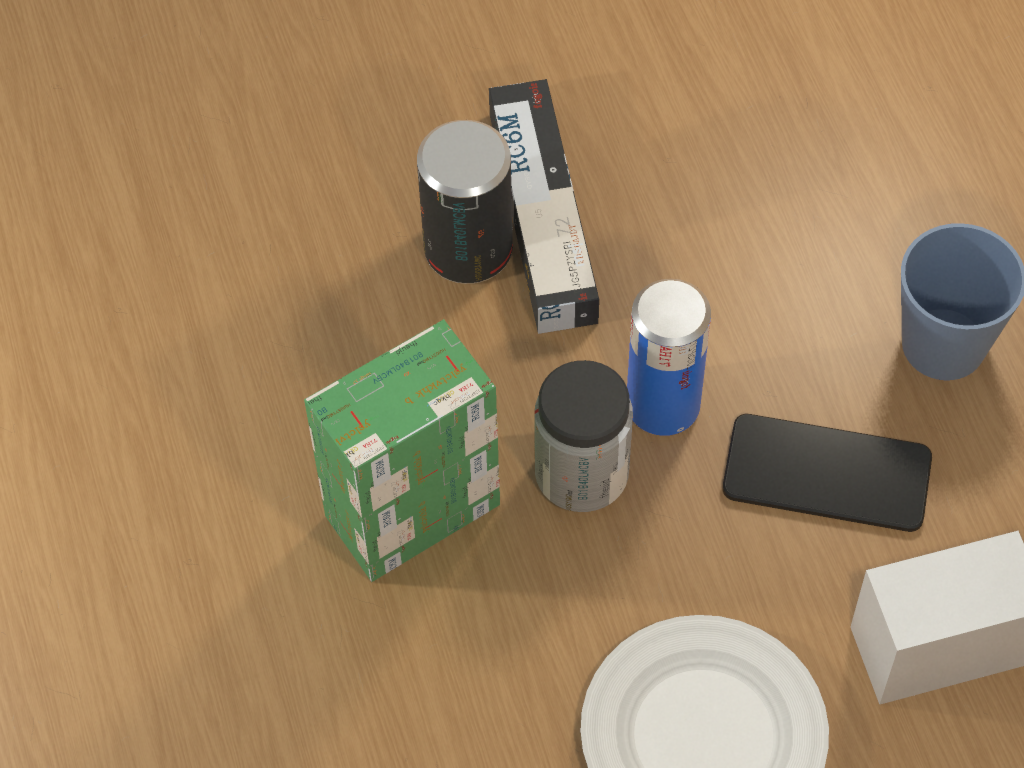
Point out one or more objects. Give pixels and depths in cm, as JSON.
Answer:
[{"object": "cup", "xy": [957, 293], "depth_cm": 172.0}, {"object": "can", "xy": [465, 200], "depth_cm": 165.6}]

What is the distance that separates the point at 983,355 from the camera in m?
1.688

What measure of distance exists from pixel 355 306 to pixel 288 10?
0.282 m

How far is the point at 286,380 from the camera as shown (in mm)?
1718

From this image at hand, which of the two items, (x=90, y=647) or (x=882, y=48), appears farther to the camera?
(x=882, y=48)

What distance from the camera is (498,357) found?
1726 mm

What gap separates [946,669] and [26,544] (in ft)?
2.084

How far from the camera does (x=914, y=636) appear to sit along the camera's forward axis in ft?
4.971

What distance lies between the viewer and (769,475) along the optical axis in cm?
166.6

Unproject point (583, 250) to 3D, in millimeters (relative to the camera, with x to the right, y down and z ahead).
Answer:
(52, -97, 1727)

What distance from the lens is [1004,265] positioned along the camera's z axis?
5.473 ft

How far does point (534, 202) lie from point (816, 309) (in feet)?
0.725

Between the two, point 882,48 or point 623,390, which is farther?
point 882,48

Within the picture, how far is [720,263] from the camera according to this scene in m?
1.763

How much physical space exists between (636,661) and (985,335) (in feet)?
1.085

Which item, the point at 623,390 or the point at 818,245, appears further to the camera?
the point at 818,245

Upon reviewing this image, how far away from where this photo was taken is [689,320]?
1.583m

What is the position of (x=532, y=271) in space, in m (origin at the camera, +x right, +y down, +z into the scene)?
(0.015, -0.081, 1.719)
